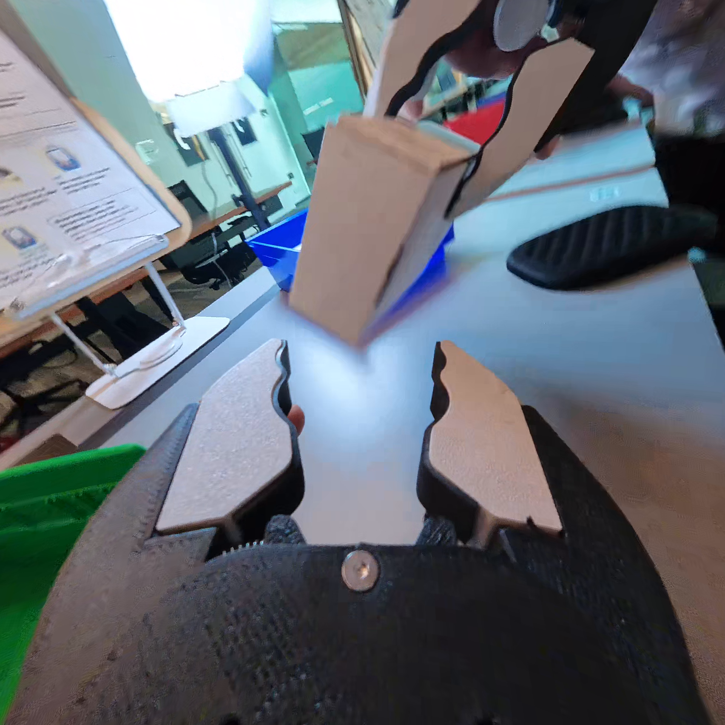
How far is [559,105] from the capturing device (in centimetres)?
15.1

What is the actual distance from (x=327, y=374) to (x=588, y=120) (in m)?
0.935

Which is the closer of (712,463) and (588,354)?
(712,463)

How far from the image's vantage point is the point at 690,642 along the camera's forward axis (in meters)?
0.124

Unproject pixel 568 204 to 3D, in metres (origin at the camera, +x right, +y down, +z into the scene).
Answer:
(0.321, -0.246, 0.474)

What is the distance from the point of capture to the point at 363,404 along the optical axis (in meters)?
0.287

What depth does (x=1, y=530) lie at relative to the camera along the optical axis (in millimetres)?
227

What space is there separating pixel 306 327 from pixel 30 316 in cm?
33.0

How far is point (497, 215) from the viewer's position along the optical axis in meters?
0.532

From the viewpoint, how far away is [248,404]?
9.0 centimetres

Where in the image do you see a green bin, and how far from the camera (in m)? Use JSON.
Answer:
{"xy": [47, 510], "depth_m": 0.211}

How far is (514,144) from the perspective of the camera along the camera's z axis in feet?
0.535

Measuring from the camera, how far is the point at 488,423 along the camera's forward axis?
8.4 centimetres

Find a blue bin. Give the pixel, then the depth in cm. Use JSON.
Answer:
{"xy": [282, 251], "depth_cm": 42.7}

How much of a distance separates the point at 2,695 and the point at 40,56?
5.206 metres

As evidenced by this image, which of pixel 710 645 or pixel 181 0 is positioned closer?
pixel 710 645

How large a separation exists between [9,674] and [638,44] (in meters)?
0.609

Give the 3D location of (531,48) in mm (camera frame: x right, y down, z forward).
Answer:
(98, -182, 176)

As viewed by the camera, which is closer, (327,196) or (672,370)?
(327,196)

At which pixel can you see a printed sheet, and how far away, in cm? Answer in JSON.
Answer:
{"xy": [70, 184], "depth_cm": 41.6}
